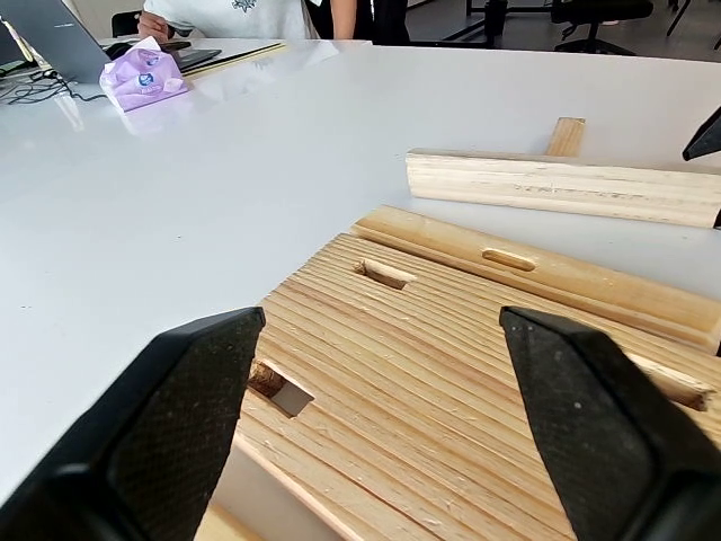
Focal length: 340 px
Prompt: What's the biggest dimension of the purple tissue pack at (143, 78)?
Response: It's about 12.5 centimetres long.

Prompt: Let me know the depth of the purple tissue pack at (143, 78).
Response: Maybe 56.9 centimetres.

